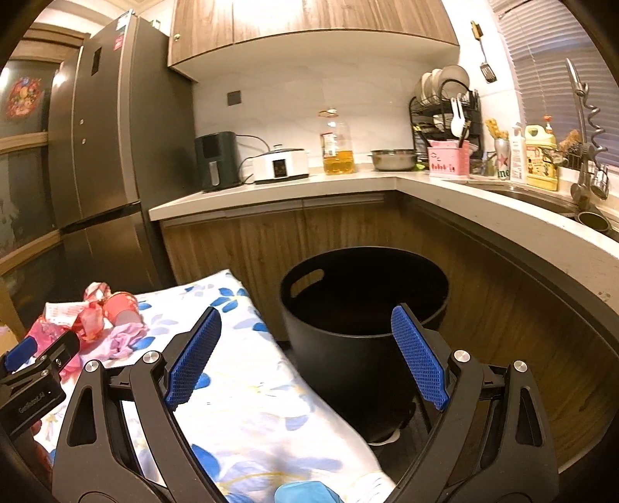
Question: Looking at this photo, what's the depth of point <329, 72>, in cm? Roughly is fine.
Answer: 111 centimetres

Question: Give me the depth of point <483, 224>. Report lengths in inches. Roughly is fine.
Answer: 12 inches

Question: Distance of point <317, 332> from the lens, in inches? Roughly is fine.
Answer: 8 inches

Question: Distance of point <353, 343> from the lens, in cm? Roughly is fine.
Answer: 20 centimetres

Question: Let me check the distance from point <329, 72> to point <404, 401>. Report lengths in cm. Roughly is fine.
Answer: 151 centimetres

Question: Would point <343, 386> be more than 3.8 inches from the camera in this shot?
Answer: yes

